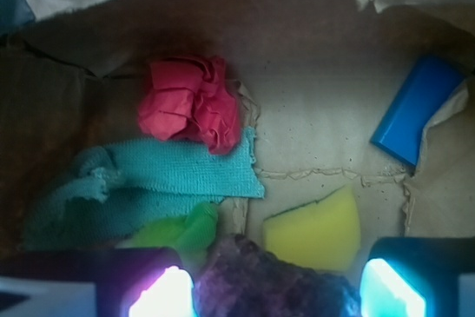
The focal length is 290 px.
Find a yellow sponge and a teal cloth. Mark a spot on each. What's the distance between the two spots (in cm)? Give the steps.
Yellow sponge: pixel (315, 235), depth ≈ 16.1 cm
Teal cloth: pixel (118, 204), depth ≈ 17.8 cm
Difference in the image plane ≈ 12.2 cm
Depth difference = 17.8 − 16.1 = 1.7 cm
Distance = √(difference in the image plane² + depth difference²) = √(12.2² + 1.7²) = 12.3 cm
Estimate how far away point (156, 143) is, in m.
0.176
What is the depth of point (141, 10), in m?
0.125
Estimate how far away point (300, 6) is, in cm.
14.0
